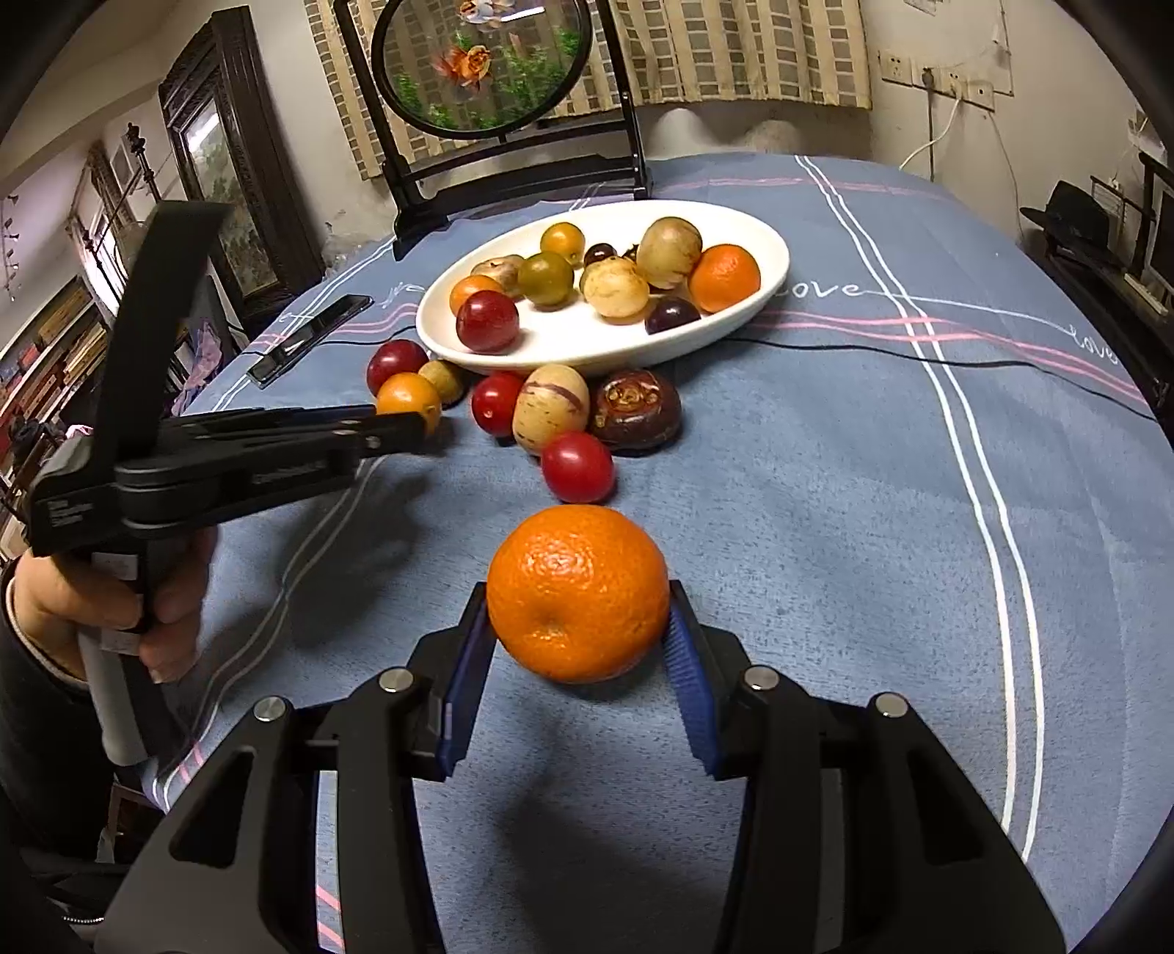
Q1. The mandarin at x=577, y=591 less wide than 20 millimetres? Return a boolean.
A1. False

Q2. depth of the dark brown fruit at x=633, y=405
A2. 189 millimetres.

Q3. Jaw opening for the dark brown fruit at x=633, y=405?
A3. 38 millimetres.

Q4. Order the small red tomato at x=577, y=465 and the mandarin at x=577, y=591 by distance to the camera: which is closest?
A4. The mandarin.

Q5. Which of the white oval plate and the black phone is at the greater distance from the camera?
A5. The black phone.

